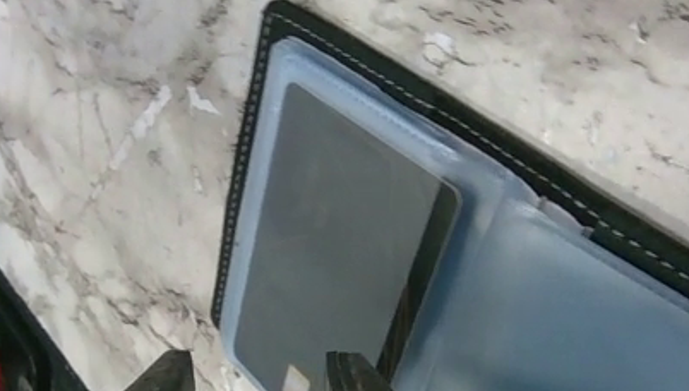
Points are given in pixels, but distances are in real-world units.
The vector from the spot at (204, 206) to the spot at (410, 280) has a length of 102 mm.
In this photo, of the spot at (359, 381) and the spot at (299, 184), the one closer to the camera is the spot at (359, 381).
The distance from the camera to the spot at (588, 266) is 128 mm.
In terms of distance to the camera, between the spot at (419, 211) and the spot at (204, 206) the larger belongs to the spot at (204, 206).
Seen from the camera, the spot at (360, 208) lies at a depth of 163 mm.
